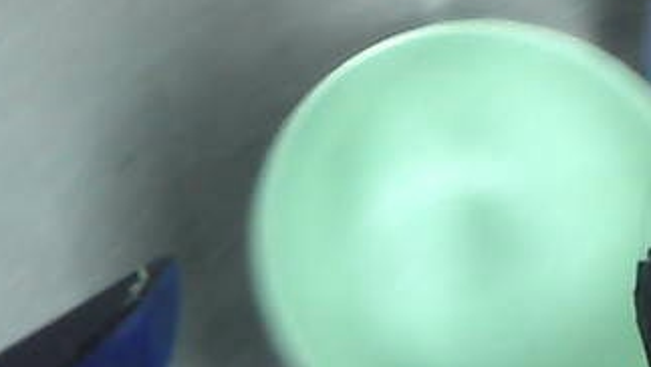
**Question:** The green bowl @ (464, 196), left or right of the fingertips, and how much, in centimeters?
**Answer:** right 2.2 cm

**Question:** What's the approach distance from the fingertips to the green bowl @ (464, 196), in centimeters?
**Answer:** ~21.6 cm

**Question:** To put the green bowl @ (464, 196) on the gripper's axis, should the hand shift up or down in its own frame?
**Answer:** down

